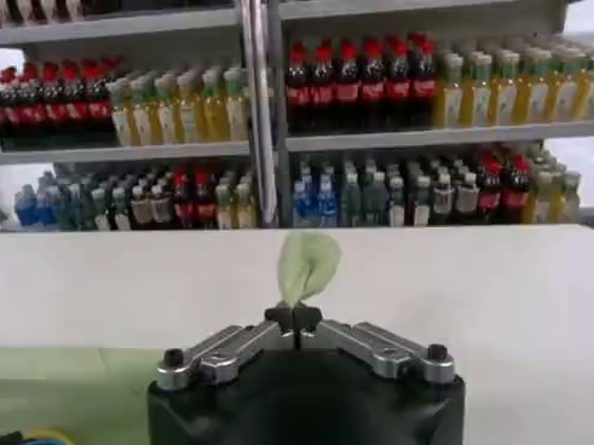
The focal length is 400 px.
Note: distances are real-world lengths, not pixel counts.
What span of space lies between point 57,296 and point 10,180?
6.581ft

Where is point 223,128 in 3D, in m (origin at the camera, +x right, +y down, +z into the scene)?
(-0.227, -0.286, 1.223)

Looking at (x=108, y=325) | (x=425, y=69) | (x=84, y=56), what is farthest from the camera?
(x=84, y=56)

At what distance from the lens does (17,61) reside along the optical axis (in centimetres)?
161.0

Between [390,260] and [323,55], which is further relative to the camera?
[323,55]

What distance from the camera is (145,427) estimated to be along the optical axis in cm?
28.3

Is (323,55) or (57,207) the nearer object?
(323,55)

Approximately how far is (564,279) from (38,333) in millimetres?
533

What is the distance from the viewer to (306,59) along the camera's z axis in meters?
1.155

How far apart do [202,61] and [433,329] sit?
51.95 inches

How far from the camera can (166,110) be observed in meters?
1.205

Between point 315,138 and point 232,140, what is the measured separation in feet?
0.828

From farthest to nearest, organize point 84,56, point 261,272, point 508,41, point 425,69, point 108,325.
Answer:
point 84,56 → point 508,41 → point 425,69 → point 261,272 → point 108,325

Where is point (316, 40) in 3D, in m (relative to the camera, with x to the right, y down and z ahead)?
(0.063, -0.602, 1.337)

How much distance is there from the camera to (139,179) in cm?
145.3

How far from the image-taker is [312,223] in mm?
1306

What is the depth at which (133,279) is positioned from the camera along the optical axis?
1.497 ft

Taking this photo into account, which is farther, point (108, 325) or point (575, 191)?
point (575, 191)

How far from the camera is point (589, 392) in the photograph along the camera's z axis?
0.296 meters

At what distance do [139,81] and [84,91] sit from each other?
0.180 meters

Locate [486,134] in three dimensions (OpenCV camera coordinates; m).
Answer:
(0.533, -0.246, 1.145)

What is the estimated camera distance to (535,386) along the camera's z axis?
11.88 inches

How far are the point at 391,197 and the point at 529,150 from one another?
1.669ft
